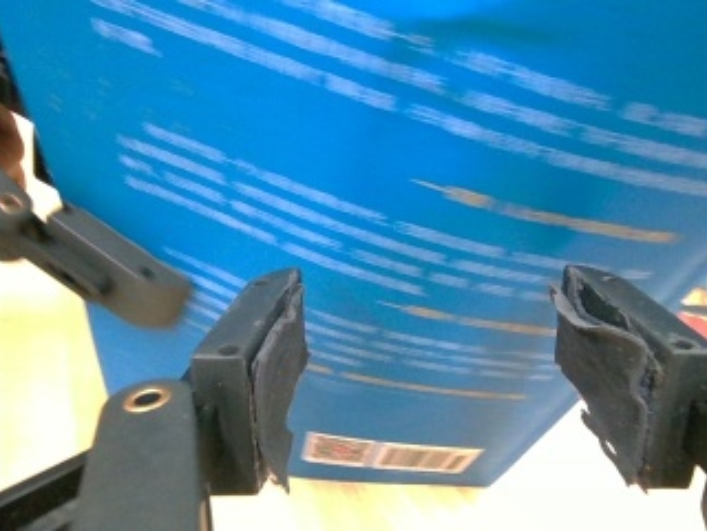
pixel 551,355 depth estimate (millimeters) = 149
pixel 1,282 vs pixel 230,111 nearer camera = pixel 230,111
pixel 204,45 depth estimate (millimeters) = 104
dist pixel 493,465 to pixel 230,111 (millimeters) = 173
